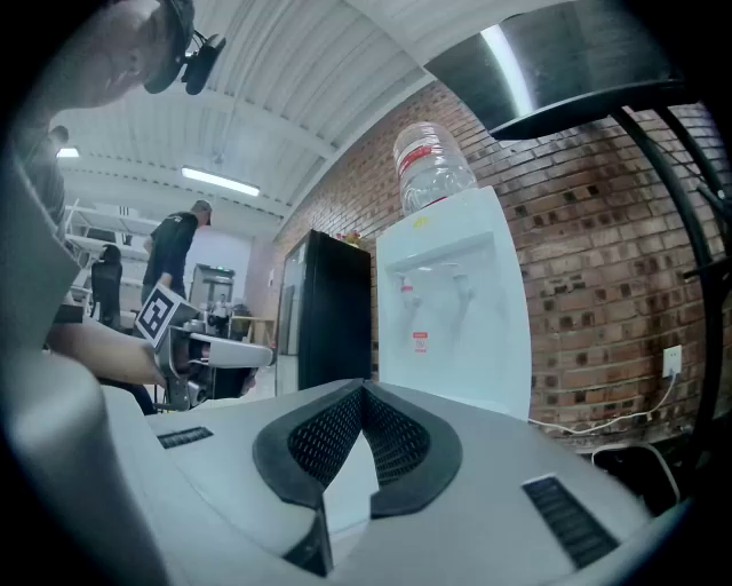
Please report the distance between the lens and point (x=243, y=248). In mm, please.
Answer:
roughly 3411 mm
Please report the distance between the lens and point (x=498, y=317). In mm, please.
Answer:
roughly 254 mm
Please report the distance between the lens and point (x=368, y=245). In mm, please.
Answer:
roughly 1119 mm
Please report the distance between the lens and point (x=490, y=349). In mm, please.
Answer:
roughly 255 mm
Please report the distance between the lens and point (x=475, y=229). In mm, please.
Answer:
roughly 278 mm
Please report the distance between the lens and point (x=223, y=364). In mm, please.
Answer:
roughly 154 mm
